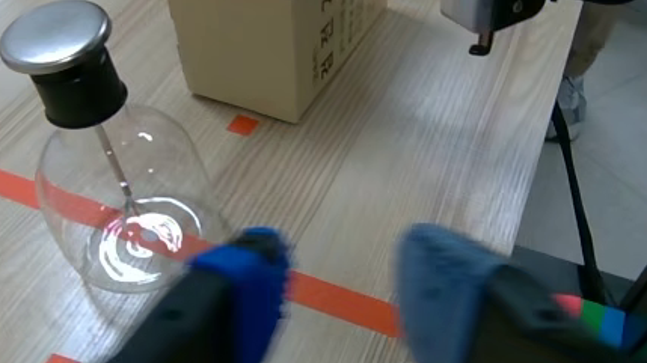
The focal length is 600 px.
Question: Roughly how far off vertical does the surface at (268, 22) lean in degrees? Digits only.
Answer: 3

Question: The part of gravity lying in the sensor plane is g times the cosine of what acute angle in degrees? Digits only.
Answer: 47

